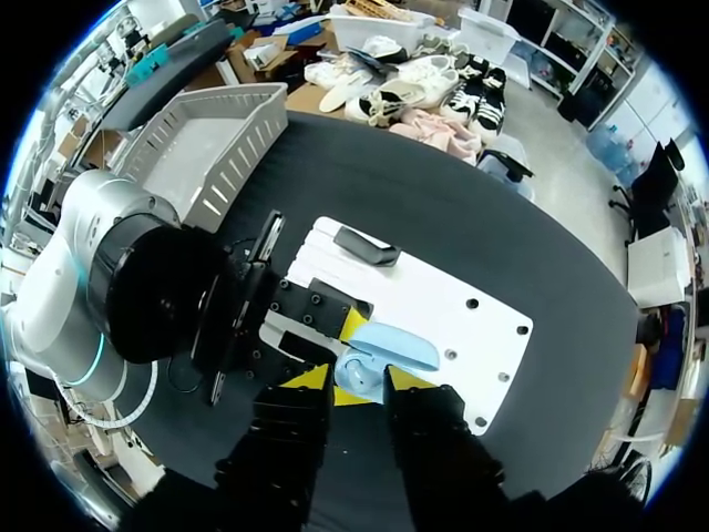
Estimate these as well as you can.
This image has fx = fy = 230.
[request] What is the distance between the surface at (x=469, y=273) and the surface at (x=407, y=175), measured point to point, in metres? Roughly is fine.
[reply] 0.15 metres
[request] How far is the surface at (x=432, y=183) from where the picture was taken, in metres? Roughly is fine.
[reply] 0.28 metres
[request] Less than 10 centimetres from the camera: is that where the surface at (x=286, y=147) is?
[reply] nope
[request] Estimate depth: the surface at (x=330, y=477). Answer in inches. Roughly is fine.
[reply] 8 inches
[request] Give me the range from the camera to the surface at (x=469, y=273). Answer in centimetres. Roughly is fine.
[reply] 26 centimetres
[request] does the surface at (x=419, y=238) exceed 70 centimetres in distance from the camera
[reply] nope
